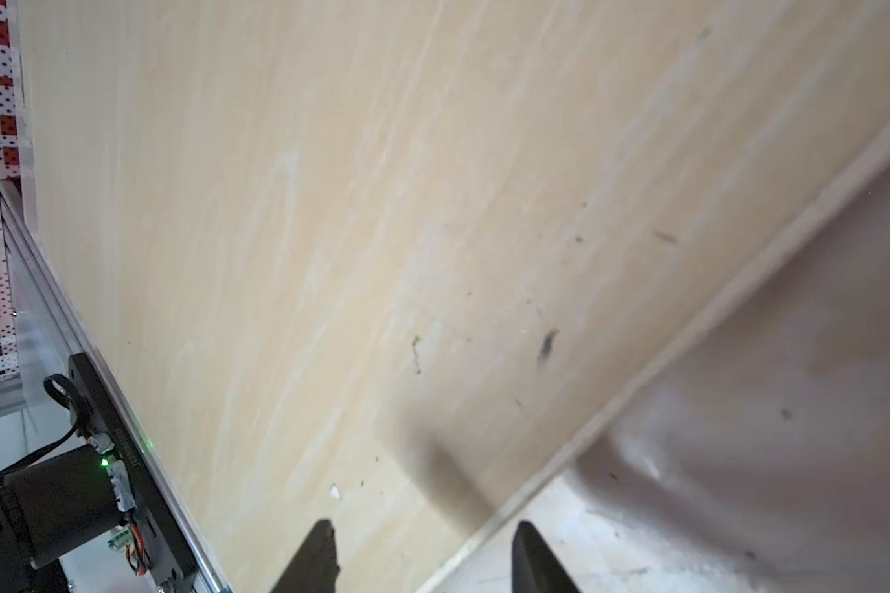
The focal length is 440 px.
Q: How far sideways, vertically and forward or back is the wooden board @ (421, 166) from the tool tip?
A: right: 0.1 cm, up: 7.1 cm, forward: 3.3 cm
